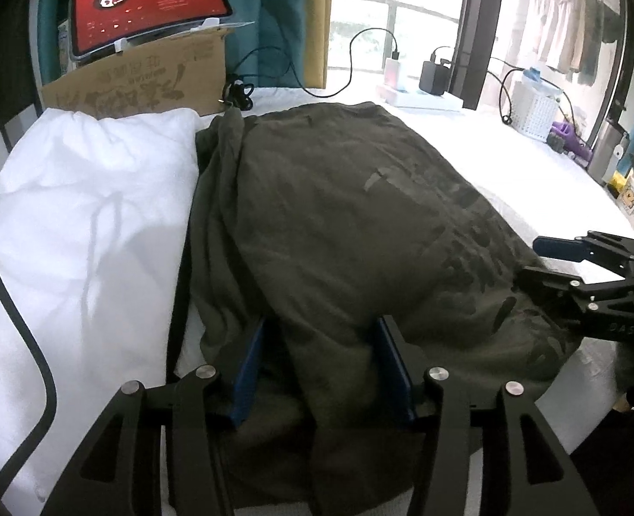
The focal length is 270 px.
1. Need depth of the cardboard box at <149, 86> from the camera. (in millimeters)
approximately 235 millimeters
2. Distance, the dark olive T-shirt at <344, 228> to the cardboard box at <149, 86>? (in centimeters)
approximately 32.1 centimeters
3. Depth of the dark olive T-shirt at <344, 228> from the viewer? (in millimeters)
approximately 147 millimeters
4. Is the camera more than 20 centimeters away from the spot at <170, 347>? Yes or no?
no
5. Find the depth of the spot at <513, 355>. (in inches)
approximately 4.1 inches
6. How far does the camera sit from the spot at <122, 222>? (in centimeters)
approximately 13.5 centimeters
